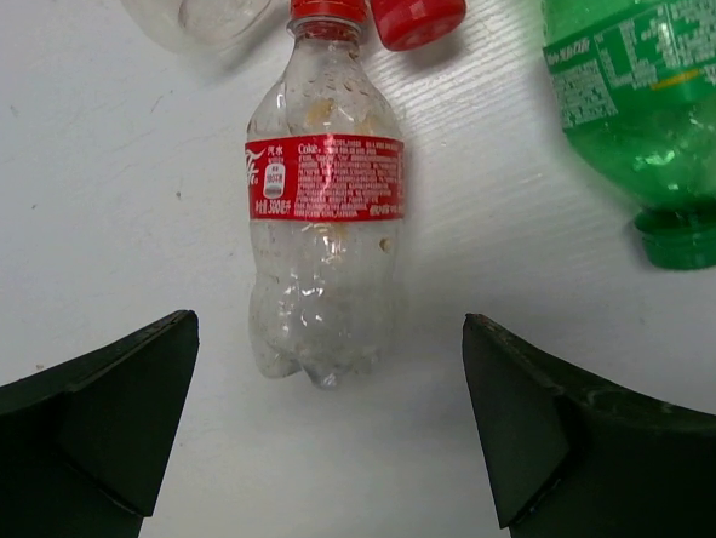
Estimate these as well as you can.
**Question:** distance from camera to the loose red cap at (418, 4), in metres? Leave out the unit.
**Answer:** 0.159

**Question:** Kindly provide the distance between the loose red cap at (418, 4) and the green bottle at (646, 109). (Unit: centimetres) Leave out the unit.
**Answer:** 8.0

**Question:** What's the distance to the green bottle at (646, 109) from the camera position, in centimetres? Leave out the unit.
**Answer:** 15.0

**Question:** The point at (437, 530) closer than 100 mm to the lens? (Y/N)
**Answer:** N.

